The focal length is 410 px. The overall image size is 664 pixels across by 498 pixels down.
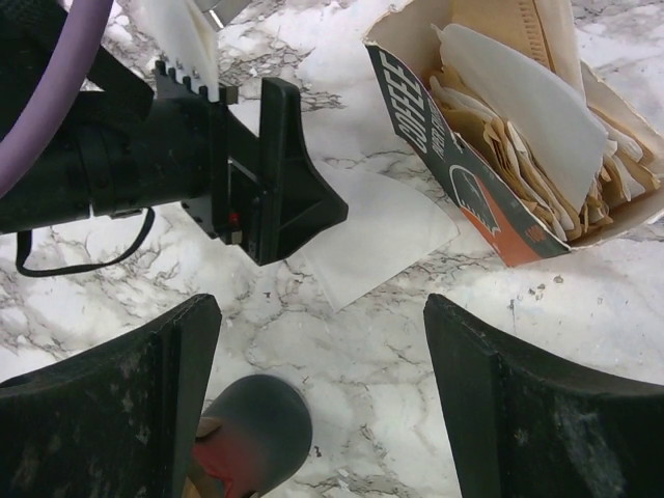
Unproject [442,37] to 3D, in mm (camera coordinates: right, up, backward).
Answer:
(50, 100, -189)

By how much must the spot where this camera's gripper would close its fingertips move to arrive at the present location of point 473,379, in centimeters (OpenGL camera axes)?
(3.9, -1.1, 5.3)

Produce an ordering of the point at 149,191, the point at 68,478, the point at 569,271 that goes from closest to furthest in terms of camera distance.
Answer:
the point at 68,478 < the point at 149,191 < the point at 569,271

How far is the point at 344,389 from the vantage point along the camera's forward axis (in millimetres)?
330

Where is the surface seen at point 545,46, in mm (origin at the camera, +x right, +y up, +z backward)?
(68, 67, -130)

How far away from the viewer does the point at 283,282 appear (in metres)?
0.347

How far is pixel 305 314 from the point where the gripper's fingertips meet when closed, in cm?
19.6

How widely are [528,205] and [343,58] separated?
0.721 ft

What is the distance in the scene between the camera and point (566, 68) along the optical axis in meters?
0.134

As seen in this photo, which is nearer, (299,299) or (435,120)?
(435,120)

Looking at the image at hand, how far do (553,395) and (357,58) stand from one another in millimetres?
320

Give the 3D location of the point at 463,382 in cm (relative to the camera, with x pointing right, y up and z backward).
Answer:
(3.3, -3.3, -10.4)

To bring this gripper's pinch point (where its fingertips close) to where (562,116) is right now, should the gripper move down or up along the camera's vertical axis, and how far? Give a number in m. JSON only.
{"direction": "up", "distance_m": 0.060}

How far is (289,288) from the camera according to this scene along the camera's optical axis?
0.345m

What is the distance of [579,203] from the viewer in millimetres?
162

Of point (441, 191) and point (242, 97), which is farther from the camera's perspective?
point (242, 97)

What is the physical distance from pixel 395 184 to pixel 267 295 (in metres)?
0.143

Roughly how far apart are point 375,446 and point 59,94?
0.312m

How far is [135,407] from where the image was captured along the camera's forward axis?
8.8cm

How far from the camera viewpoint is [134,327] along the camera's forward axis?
397mm

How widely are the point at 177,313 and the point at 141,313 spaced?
312 millimetres

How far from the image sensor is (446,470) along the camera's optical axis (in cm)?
30.6

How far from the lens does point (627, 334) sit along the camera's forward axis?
10.60 inches

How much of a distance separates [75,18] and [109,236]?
35.7 centimetres

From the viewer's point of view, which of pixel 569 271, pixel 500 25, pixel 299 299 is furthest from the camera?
pixel 299 299

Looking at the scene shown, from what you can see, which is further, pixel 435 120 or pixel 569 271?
pixel 569 271

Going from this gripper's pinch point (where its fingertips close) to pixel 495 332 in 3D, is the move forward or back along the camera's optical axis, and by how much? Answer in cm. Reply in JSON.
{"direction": "back", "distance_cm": 4.7}
